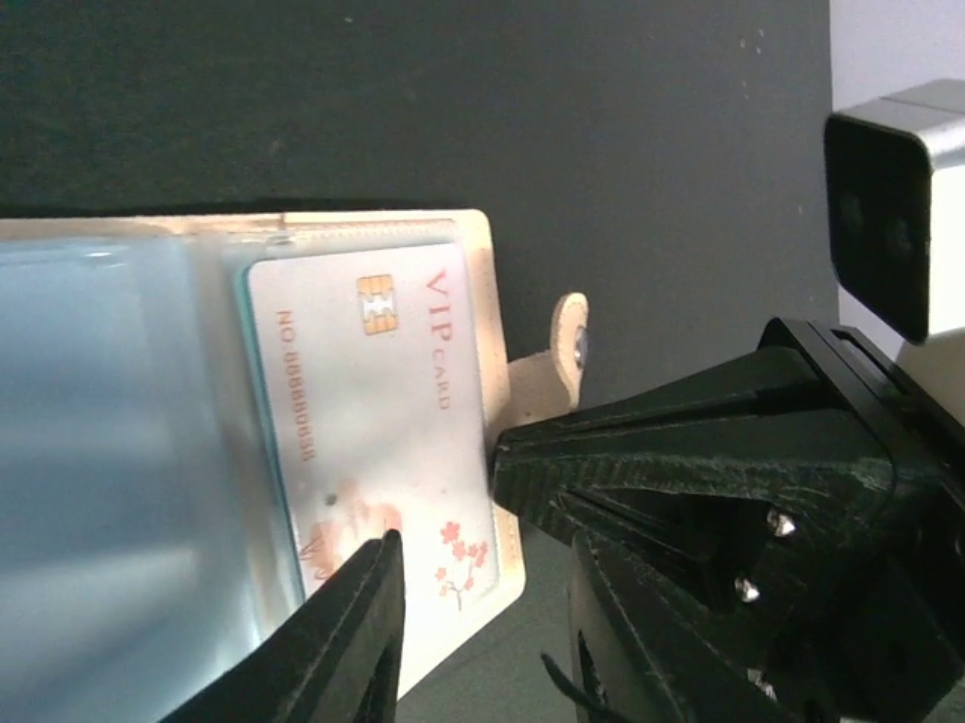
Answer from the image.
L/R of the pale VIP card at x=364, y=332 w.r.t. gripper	left
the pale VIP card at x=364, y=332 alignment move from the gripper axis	2.5 centimetres to the left, 2.6 centimetres up
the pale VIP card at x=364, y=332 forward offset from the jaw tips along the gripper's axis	3.7 centimetres
